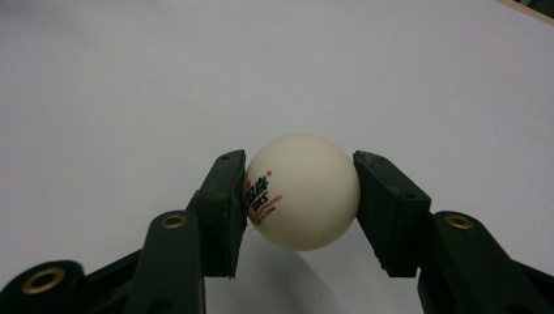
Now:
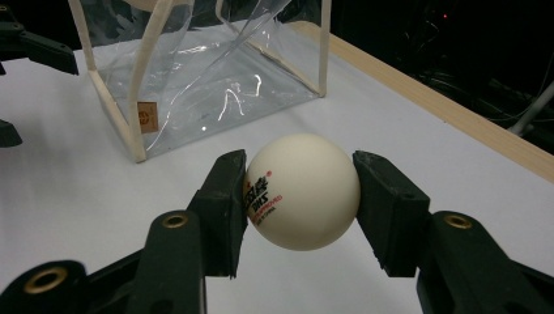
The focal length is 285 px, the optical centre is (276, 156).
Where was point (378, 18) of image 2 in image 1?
out of view
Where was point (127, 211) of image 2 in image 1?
[98, 25]
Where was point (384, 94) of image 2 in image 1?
out of view
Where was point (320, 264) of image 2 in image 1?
[313, 66]
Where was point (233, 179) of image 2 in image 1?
on the gripper
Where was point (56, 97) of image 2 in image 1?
out of view
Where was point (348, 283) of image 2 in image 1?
[341, 79]
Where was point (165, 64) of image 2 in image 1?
out of view
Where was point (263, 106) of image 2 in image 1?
out of view
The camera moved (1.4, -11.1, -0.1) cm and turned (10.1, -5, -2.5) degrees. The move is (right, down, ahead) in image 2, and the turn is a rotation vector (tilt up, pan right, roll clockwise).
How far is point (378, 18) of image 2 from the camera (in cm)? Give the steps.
In image 1: out of view, so can't triangulate
Depth ≈ 145.0 cm
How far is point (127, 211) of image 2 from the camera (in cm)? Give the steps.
In image 1: (98, 25)
Lens distortion: small
With the camera's turn undone = (98, 25) rotated by (-10.1, 5, 2.5) degrees = (145, 80)
Parallax in y = 80 - 211 = -131 px
Pixels from centre = 80 - 156 = -76 px
Depth = (focal length · move down - pixels from centre · move ahead) / parallax = (285 · (-11.1) - (-76) · (-0.1)) / (-131) = (-3163.5 - 7.6) / (-131) = -3171.1 / (-131) = 24.2 cm
